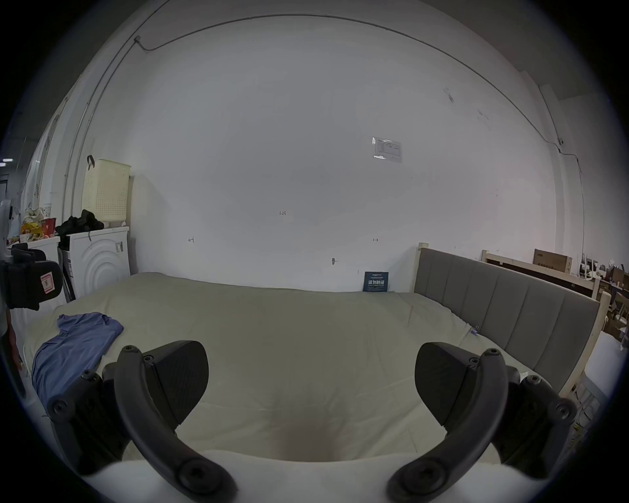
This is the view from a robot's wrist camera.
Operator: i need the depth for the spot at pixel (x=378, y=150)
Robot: About 110.1 centimeters from the camera.
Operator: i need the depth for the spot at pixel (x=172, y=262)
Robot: About 111.6 centimeters from the camera.
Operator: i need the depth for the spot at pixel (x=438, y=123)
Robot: About 107.5 centimeters from the camera.
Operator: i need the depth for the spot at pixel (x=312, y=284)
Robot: About 119.4 centimeters from the camera.
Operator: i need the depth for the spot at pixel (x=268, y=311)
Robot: About 79.9 centimeters from the camera.
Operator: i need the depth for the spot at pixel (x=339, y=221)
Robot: About 115.4 centimeters from the camera.
